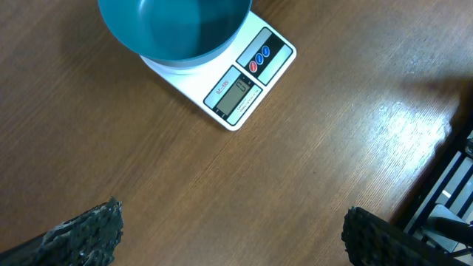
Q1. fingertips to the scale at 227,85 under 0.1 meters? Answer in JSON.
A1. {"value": false}

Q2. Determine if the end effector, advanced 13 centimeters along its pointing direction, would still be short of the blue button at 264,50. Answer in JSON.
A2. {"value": true}

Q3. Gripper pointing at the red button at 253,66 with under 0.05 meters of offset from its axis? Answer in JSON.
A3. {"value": true}

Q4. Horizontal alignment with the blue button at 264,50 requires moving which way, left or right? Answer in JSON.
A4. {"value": "right"}

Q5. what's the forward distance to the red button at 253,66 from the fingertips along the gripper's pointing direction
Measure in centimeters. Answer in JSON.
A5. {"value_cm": 27.2}

